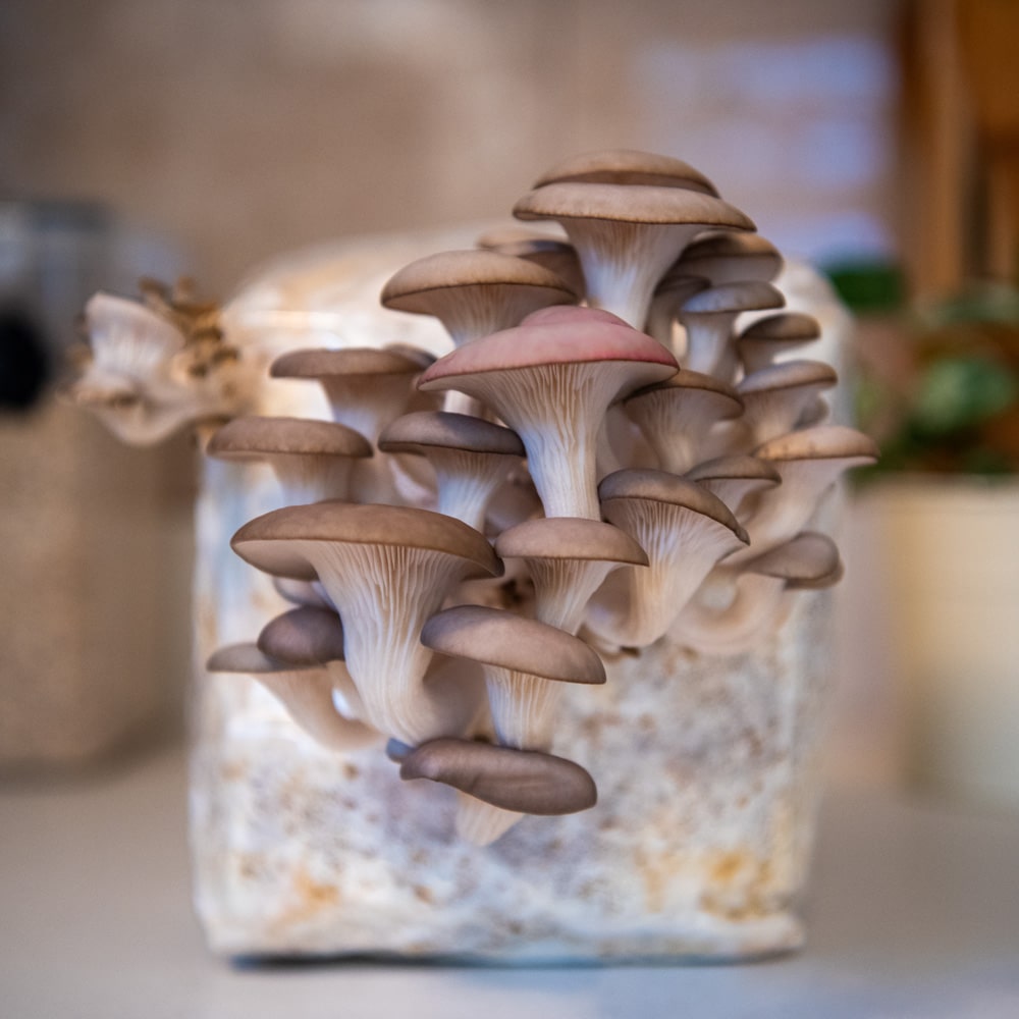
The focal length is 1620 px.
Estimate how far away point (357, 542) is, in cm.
31.7
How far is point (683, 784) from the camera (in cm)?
41.6
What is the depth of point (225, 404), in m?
0.427
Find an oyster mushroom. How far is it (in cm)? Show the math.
Position in the image: (380, 598)
Edges: (319, 502), (464, 729)
Size in the image = sqrt((464 - 319)**2 + (729 - 502)**2) = 269 px
True size ~ 5.6 cm
Depth = focal length * true size / size in the image = 1620 * 5.6 / 269 = 33.7 cm
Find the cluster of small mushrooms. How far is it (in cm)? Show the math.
Position in the image: (543, 482)
Edges: (314, 737), (762, 243)
Size in the image = sqrt((762 - 314)**2 + (737 - 243)**2) = 667 px
True size ~ 14.8 cm
Depth = focal length * true size / size in the image = 1620 * 14.8 / 667 = 35.9 cm
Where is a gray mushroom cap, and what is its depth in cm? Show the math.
Position in the image: (355, 529)
Edges: (234, 535), (481, 535)
Size in the image = 481 - 234 = 247 px
True size ~ 4.9 cm
Depth = focal length * true size / size in the image = 1620 * 4.9 / 247 = 32.1 cm
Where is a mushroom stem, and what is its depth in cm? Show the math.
Position in the image: (393, 638)
Edges: (369, 548), (422, 740)
Size in the image = sqrt((422 - 369)**2 + (740 - 548)**2) = 199 px
True size ~ 4.3 cm
Depth = focal length * true size / size in the image = 1620 * 4.3 / 199 = 35.0 cm
